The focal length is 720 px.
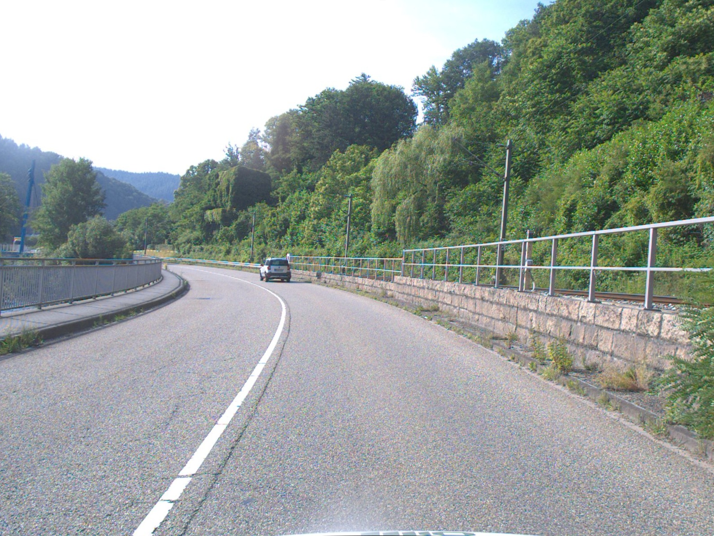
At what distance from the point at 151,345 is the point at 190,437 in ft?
24.1

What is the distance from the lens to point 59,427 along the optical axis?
659 centimetres

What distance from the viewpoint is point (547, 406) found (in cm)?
782

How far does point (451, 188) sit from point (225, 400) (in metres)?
50.9

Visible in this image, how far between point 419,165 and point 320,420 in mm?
56775

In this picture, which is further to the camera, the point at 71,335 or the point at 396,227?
the point at 396,227

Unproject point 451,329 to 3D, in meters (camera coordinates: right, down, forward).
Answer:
(2.27, 1.40, 17.13)

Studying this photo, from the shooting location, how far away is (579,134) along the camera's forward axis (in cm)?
4822

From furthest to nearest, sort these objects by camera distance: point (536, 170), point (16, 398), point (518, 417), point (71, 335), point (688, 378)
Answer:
point (536, 170) → point (71, 335) → point (16, 398) → point (518, 417) → point (688, 378)

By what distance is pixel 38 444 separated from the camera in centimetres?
601

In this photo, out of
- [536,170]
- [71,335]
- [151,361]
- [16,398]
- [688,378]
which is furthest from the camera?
[536,170]

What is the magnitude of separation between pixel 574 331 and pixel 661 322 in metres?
2.92

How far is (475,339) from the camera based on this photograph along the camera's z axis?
14805mm

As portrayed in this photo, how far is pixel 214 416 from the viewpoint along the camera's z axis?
23.7ft

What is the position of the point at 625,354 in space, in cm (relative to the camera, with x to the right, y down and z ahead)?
(353, 109, 938)

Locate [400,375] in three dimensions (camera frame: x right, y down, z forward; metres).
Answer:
(0.60, 1.41, 9.93)

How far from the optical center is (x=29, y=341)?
42.2 feet

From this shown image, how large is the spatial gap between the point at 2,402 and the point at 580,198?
31709 mm

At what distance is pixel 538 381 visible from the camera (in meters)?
9.61

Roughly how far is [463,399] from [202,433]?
3.13 m

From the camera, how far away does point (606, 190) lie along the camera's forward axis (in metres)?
34.4

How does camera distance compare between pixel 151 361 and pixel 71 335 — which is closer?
pixel 151 361
